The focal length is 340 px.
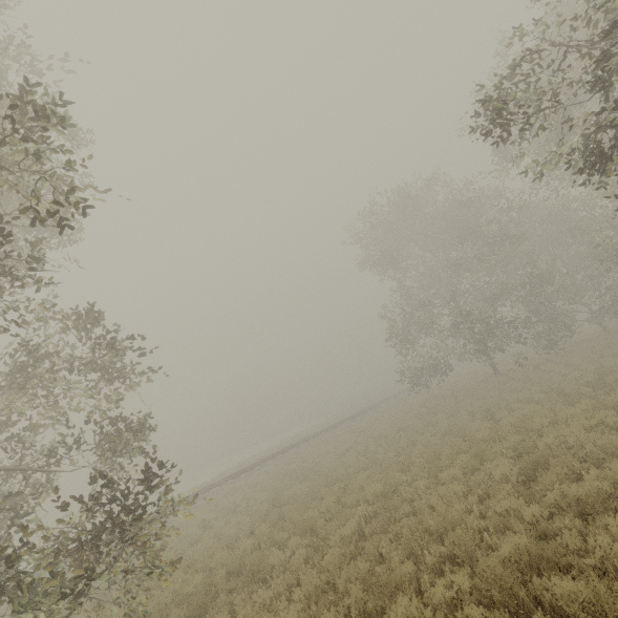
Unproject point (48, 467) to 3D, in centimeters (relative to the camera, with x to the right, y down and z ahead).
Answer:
(-737, 448, 930)

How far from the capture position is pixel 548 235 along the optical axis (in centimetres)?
2467

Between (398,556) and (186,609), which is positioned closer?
(398,556)

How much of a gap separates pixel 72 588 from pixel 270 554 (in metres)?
5.07

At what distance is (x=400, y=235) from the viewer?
25478 millimetres

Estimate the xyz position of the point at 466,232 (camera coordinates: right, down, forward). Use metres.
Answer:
(10.68, -5.22, 23.18)

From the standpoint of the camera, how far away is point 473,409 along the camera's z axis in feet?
59.5

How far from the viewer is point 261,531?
11328 mm

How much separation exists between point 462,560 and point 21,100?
10.3 m

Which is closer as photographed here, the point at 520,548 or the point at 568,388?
the point at 520,548

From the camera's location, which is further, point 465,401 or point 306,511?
point 465,401

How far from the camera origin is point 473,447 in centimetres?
1101

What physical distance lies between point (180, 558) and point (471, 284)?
25.1m

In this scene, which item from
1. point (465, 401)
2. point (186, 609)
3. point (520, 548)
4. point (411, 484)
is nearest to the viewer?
point (520, 548)

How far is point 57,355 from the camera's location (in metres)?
9.24

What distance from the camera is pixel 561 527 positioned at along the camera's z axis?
6093 millimetres

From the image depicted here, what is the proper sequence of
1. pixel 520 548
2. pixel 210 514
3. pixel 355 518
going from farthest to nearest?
pixel 210 514 → pixel 355 518 → pixel 520 548

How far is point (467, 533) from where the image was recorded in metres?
6.60

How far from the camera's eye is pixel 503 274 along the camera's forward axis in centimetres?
2557

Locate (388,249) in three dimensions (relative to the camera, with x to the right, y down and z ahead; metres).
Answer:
(6.13, -4.63, 26.13)

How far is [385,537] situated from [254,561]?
436 cm

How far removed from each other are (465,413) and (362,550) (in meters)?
11.2
